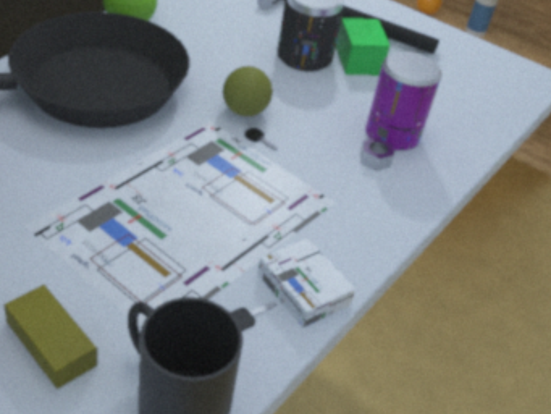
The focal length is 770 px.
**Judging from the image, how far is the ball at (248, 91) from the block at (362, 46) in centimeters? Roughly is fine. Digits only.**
22

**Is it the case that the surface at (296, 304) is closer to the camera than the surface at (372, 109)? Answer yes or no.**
Yes.

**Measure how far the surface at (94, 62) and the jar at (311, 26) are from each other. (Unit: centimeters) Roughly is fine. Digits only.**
31

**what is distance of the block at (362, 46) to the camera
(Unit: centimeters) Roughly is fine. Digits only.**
111

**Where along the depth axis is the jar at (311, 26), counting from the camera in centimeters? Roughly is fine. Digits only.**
107

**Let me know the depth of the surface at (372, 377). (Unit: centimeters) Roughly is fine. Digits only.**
171

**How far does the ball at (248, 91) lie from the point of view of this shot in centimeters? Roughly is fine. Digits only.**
98

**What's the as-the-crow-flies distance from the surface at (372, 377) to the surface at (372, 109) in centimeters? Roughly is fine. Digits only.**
87

